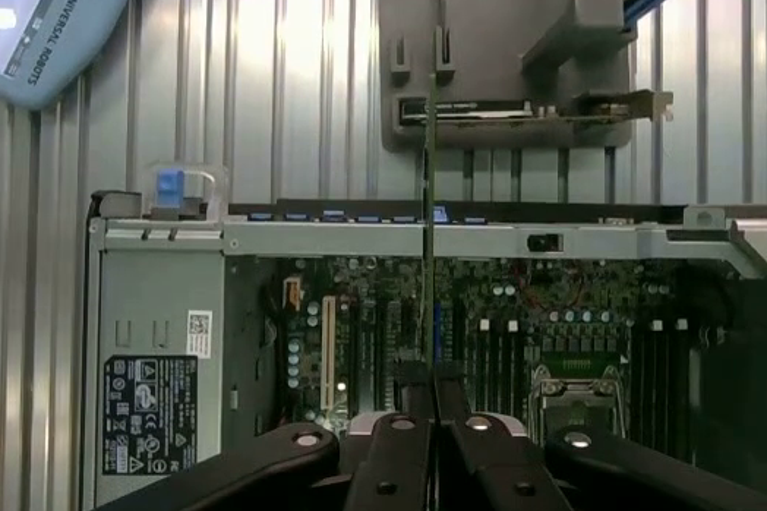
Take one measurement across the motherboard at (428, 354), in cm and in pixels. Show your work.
Actual size: about 32.1 cm
Opposite edges: (282, 352), (687, 358)
Size in the image = sqrt((687 - 282)^2 + (358 - 352)^2) = 405 px
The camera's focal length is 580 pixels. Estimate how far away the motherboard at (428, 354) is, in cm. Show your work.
Distance = focal length * actual size / size in the image = 580 * 32.1 / 405 = 46.0 cm
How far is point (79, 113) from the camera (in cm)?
46.9
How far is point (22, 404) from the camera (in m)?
0.457
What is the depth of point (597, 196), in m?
0.480
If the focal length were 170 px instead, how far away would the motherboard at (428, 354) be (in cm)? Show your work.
Distance = focal length * actual size / size in the image = 170 * 32.1 / 405 = 13.5 cm
